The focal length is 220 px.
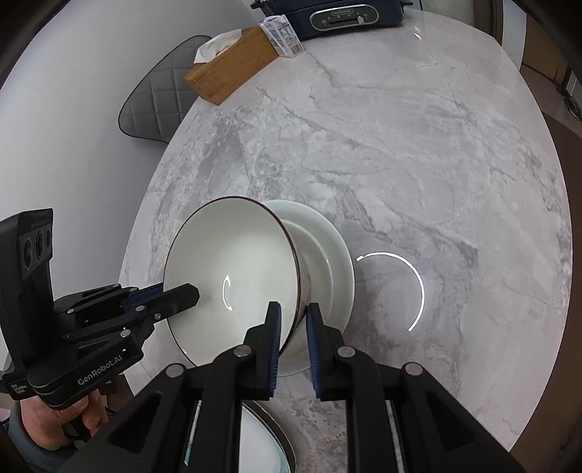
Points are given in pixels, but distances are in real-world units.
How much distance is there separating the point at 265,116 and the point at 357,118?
152 mm

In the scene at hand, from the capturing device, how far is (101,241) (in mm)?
713

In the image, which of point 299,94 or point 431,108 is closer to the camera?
point 431,108

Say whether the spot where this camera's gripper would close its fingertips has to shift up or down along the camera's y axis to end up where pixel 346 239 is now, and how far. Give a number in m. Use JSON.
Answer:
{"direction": "up", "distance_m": 0.050}

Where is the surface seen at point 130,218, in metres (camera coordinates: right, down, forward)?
(-0.746, -0.162, 0.837)

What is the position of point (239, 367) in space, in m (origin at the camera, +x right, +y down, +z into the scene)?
(-0.018, 0.040, 0.069)

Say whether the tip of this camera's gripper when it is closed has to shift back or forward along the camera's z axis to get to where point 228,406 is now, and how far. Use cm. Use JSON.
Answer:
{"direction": "back", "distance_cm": 7.9}

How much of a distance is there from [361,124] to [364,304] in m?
0.220

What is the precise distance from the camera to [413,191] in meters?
0.202

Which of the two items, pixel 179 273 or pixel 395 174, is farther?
pixel 395 174

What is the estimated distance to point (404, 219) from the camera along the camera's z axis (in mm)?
202

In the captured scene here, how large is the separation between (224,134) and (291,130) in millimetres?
139

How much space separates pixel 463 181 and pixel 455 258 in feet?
0.289

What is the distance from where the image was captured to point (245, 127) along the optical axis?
1.066 feet

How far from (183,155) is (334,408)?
485mm

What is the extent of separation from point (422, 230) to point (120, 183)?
1073 mm

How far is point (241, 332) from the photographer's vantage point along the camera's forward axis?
168 millimetres

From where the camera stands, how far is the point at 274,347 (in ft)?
0.274

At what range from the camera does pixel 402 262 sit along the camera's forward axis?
19.5cm

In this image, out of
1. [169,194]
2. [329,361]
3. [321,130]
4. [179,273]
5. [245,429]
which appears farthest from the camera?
[169,194]

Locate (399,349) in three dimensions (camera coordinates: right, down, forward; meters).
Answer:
(0.103, 0.092, 0.178)

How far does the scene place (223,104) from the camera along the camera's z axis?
0.377m

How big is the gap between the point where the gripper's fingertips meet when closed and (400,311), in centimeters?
11.9

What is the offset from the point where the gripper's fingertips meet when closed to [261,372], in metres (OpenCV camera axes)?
(-0.011, 0.005, -0.059)

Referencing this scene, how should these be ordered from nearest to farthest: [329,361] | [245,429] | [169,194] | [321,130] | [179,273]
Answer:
[329,361]
[179,273]
[245,429]
[321,130]
[169,194]

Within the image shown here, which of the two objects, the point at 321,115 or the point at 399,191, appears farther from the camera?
the point at 321,115

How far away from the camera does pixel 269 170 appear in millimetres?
282
